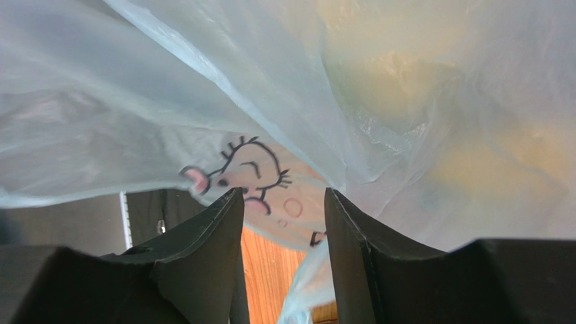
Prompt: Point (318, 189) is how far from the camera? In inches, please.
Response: I'd estimate 10.2 inches.

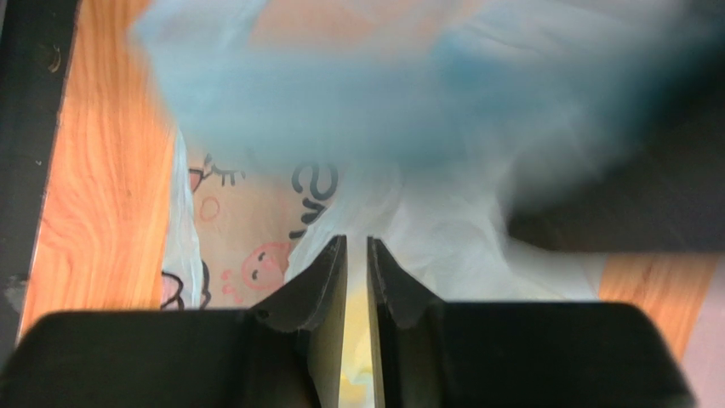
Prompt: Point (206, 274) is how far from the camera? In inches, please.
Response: I'd estimate 9.3 inches.

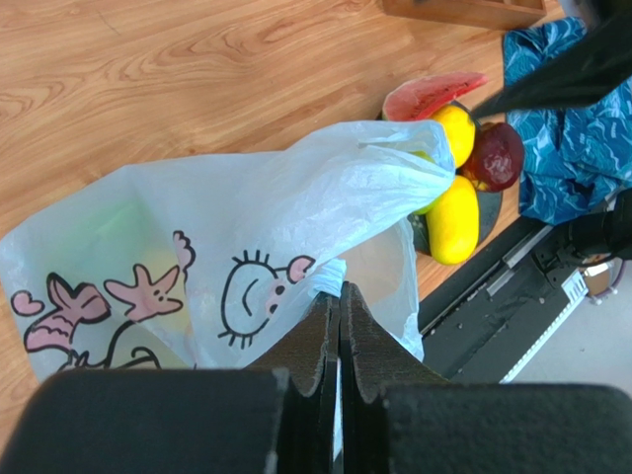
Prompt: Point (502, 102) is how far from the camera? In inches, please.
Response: I'd estimate 9.8 inches.

